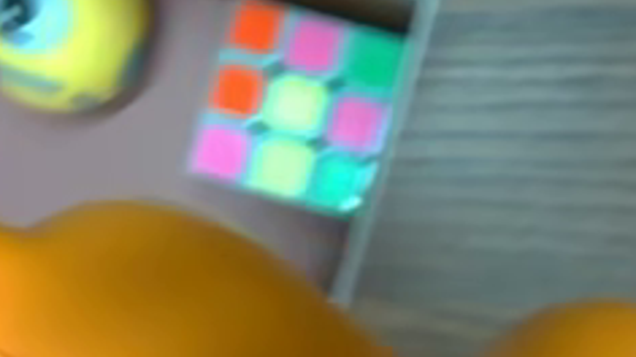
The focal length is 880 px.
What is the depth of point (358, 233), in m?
0.249
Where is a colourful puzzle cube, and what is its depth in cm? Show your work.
Location: (309, 66)
Opposite edges: (274, 198), (326, 16)
Size in pixels = sqrt((326 - 274)^2 + (198 - 16)^2) = 189 px
Physical size ≈ 5.7 cm
Distance from the camera = focal length * physical size / size in pixels = 880 * 5.7 / 189 = 26.5 cm
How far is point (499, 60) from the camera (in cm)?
31.6
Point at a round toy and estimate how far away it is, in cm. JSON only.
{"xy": [63, 1], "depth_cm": 27.4}
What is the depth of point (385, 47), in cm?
26.3
